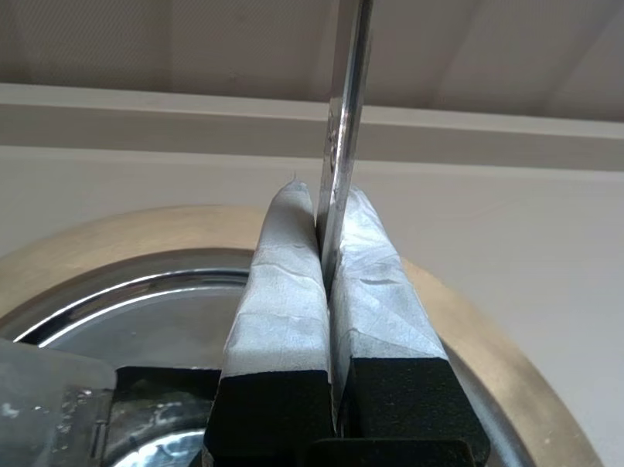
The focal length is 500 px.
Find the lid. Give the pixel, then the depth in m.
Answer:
(148,320), 0.210 m

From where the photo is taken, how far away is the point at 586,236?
30.3 centimetres

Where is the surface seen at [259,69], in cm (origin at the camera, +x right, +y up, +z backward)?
(-3.0, 9.1, -27.5)

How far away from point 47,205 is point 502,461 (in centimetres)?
23.6

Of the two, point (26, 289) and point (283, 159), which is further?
point (283, 159)

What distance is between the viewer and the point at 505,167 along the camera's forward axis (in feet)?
1.061

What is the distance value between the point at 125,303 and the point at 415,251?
151 mm

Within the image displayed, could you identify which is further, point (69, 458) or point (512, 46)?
point (512, 46)

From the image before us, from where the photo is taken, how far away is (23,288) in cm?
20.5

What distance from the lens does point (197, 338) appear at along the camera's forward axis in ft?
0.691

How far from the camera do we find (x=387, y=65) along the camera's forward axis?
28.4cm

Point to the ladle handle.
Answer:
(353, 58)

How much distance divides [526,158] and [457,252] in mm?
88

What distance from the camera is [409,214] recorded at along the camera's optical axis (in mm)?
288

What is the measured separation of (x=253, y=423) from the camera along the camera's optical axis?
7.1 cm

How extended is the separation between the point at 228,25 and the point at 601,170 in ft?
0.832

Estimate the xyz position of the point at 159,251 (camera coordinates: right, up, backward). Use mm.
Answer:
(-72, -8, -230)

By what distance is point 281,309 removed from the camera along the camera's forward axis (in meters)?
0.089

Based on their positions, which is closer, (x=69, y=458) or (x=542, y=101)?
(x=69, y=458)
